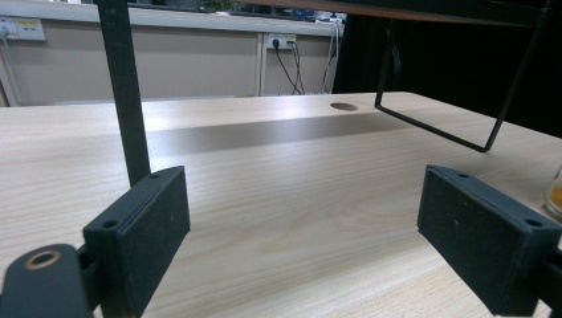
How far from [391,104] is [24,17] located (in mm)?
1383

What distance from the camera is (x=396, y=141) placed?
451mm

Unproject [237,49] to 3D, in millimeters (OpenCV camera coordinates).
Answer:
(-215, -553, 1444)

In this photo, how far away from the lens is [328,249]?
0.718ft

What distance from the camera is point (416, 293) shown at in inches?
7.45

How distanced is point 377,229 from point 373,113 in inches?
15.35

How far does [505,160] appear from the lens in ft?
1.37

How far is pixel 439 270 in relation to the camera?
21.0cm

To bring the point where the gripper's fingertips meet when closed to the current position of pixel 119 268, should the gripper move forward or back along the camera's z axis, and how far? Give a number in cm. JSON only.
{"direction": "back", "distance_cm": 5.0}

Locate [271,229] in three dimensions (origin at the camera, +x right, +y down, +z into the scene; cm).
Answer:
(-0.8, 5.7, 23.4)

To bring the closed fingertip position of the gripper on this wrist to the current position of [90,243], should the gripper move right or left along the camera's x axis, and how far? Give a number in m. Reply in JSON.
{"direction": "left", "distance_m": 0.051}

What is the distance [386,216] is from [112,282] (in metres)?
0.24

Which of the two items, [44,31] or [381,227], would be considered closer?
[381,227]

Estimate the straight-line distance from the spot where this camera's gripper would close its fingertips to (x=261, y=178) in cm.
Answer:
19.6

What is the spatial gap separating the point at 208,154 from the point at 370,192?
7.52 inches

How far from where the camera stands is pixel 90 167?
29.2cm

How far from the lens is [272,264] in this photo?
0.20 m

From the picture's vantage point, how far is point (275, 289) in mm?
182

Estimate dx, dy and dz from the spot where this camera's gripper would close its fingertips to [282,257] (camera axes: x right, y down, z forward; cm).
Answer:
(-0.8, 6.3, 9.4)

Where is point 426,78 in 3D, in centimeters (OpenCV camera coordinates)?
(58.4, -32.5, 115.0)

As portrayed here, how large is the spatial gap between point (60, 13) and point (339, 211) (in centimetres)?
142.0

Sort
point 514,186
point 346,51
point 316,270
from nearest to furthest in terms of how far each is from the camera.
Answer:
point 316,270 → point 514,186 → point 346,51

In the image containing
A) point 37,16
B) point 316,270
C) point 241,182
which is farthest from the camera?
point 37,16

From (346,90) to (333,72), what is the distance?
202 mm

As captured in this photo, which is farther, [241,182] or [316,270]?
[241,182]

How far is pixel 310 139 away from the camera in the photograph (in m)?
0.42

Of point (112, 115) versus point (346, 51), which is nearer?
point (112, 115)
